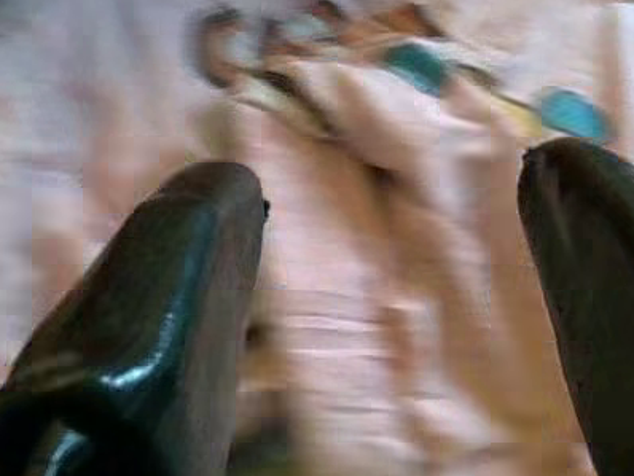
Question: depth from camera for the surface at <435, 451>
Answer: 25.2 cm

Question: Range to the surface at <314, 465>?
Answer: 24.3 cm

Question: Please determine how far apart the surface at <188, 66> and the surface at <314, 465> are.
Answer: 28.6 cm

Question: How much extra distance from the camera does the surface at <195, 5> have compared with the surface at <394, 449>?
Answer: 23.6 cm

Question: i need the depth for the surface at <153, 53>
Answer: 42.5 cm

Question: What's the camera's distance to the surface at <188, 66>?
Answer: 43.1 cm

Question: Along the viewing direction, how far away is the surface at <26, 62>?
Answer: 37.0 cm

